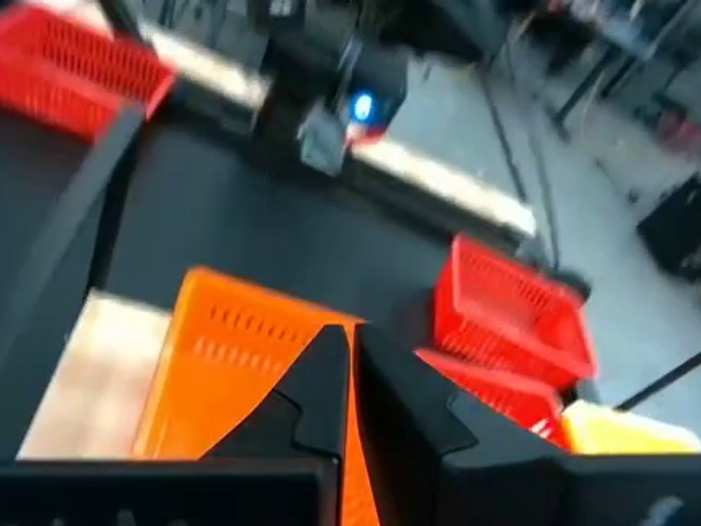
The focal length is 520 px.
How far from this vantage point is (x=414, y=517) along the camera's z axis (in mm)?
68

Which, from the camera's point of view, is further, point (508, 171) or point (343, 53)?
point (508, 171)

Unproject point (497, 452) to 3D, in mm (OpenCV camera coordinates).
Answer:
(16, 21, 59)

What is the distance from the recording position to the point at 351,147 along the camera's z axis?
68.1cm

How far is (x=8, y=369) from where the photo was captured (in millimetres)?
134

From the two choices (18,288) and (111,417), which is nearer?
(18,288)

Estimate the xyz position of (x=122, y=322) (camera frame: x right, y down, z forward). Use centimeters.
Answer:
(-14.2, 3.7, 31.4)

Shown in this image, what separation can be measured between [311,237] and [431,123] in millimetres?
3073

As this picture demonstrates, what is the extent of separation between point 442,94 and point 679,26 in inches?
81.65

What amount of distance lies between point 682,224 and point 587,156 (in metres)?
1.323

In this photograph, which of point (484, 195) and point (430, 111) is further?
point (430, 111)

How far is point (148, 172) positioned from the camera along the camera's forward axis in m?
0.497

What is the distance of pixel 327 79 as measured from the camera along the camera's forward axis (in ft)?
1.759

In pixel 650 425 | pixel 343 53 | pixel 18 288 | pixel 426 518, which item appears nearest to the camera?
pixel 426 518

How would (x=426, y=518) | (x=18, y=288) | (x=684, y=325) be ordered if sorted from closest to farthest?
(x=426, y=518)
(x=18, y=288)
(x=684, y=325)

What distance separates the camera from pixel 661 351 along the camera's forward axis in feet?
8.771

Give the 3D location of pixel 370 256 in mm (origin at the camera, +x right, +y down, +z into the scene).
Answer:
(20, -7, 569)

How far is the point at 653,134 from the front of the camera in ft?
15.709

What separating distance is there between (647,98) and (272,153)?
504.7 cm

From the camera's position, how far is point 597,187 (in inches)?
161.68

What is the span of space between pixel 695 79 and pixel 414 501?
546.3 cm

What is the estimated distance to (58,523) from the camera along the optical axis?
1.27 inches

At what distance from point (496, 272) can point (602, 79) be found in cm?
482.9
